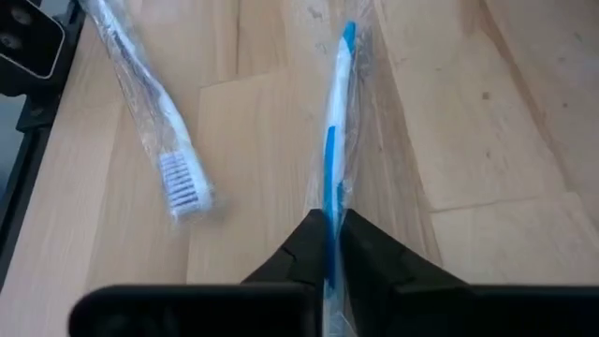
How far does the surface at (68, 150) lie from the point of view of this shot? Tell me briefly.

The z-distance from the camera to the surface at (68, 150) is 0.150 metres.

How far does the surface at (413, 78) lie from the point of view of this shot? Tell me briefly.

The z-distance from the camera to the surface at (413, 78) is 0.121 metres.

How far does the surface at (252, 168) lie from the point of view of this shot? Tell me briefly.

The z-distance from the camera to the surface at (252, 168) is 0.122 metres.

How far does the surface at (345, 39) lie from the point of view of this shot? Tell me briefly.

The z-distance from the camera to the surface at (345, 39) is 0.133 metres.

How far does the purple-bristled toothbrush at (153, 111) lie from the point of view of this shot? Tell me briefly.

The z-distance from the camera to the purple-bristled toothbrush at (153, 111) is 0.143 metres.

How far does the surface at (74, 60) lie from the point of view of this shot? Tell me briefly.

The z-distance from the camera to the surface at (74, 60) is 0.176 metres.

